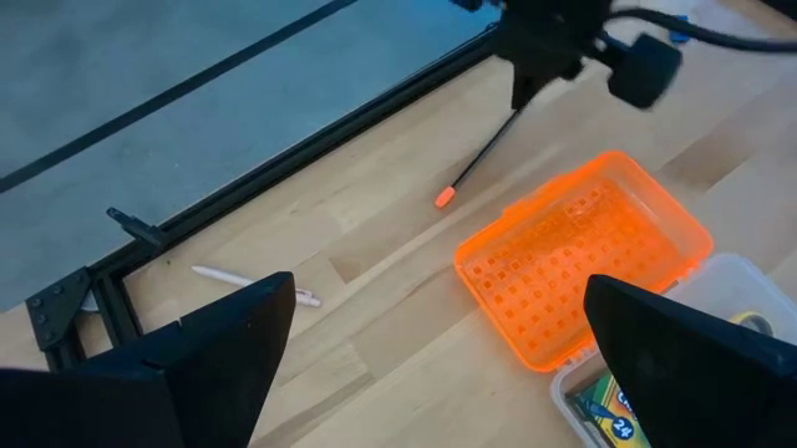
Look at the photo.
Which way does the orange lid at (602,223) travel if it's shoved inward, toward the photo's middle, right or left?
left
A vertical line starts at the photo's centre and slides sideways. To cross the orange lid before reaching a side edge, which way should it slide, left or right?
right
